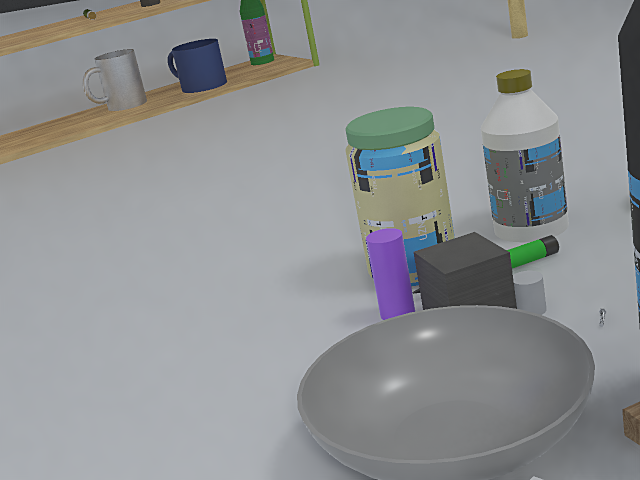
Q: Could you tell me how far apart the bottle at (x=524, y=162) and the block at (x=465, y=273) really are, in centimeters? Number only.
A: 17.0
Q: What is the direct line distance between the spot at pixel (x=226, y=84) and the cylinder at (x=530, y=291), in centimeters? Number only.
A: 107.9
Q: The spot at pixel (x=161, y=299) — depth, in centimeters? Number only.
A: 91.8
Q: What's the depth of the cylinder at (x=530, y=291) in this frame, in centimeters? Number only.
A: 74.2
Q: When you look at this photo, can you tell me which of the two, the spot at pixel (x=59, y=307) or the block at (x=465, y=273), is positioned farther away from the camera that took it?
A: spot at pixel (x=59, y=307)
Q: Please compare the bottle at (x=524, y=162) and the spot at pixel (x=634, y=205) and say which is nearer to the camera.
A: spot at pixel (x=634, y=205)
